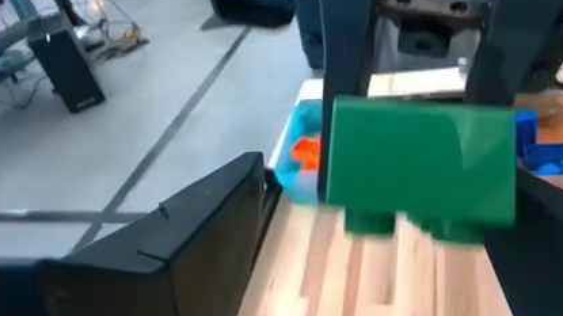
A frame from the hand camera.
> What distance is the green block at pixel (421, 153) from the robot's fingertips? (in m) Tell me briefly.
Measured from the fingertips, the green block at pixel (421, 153) is 0.029 m away.
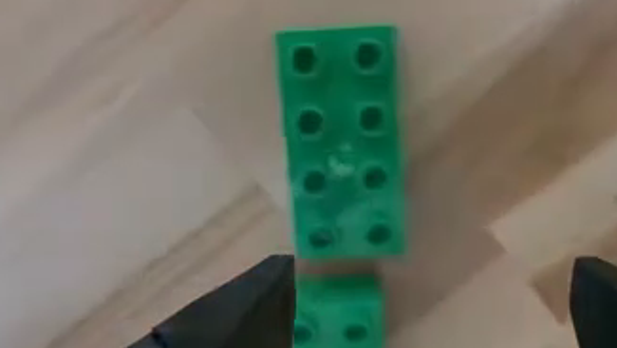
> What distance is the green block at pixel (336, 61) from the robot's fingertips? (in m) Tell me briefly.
Measured from the fingertips, the green block at pixel (336, 61) is 0.076 m away.
